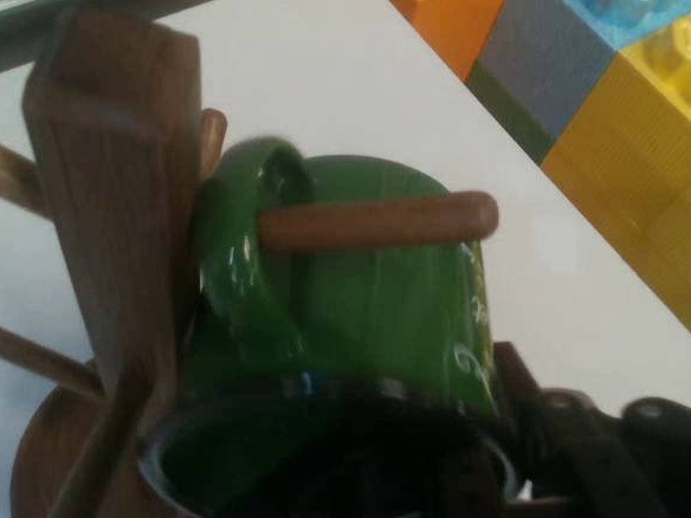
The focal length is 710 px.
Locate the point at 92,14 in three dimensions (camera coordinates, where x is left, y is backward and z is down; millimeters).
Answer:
(41, -116, -39)

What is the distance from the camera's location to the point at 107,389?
225mm

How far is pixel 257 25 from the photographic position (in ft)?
1.817

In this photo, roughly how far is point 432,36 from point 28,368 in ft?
2.221

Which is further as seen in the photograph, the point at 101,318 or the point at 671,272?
the point at 671,272

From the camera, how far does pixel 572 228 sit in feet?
1.693

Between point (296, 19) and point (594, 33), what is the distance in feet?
1.308

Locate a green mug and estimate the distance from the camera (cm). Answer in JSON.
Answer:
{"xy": [357, 338], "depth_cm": 14.1}

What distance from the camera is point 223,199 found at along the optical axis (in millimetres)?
148

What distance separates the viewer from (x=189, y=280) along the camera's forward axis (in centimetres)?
16.2

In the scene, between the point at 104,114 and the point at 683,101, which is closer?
the point at 104,114

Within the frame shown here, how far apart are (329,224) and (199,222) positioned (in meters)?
0.028

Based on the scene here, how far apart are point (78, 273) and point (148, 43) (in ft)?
0.204

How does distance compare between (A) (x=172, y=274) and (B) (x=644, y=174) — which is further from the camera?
(B) (x=644, y=174)

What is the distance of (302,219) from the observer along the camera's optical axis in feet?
0.470

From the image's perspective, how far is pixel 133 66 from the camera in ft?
0.370

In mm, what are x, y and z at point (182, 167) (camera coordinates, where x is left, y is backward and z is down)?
(29, -127, -16)

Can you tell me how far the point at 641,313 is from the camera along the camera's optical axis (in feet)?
1.611
